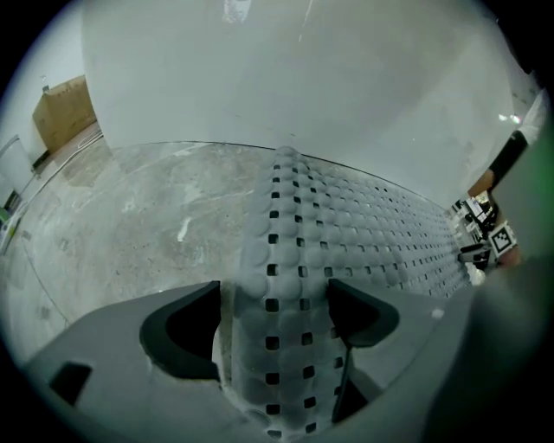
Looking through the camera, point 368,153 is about 231 millimeters away.
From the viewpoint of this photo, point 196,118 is 182 millimeters away.
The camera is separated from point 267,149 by 237 millimeters.
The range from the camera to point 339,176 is 222 millimeters.
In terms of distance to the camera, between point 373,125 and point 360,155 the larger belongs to point 360,155.
